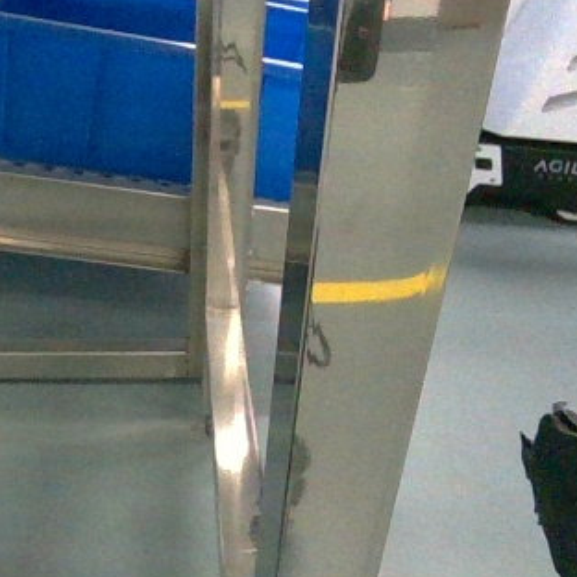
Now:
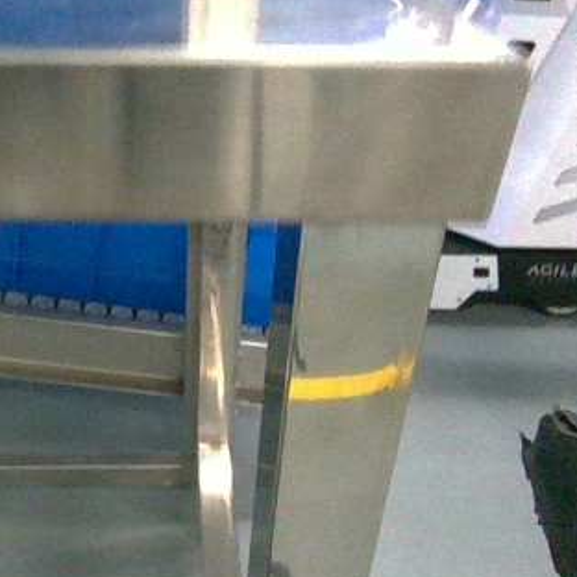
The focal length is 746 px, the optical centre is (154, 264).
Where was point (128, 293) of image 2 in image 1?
[128, 159]
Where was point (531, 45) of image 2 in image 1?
out of view
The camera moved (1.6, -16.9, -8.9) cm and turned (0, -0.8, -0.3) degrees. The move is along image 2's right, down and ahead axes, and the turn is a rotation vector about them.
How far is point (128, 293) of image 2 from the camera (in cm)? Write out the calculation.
Same point in image 1: (128, 159)
Lens distortion: small
With the camera's turn undone = (128, 159) rotated by (0, 0.8, 0.3) degrees = (139, 159)
Parallax in y = 159 - 293 = -134 px
Pixels from centre = 159 - 264 = -105 px
Depth = (focal length * move down - pixels from centre * move ahead) / parallax = (746 * (-16.9) - (-105) * (-8.9)) / (-134) = (-12607.4 - 934.5) / (-134) = -13541.9 / (-134) = 101.1 cm
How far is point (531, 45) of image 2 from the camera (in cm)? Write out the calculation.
Same point in image 1: out of view, so can't triangulate
Depth by eye ≈ 127.6 cm
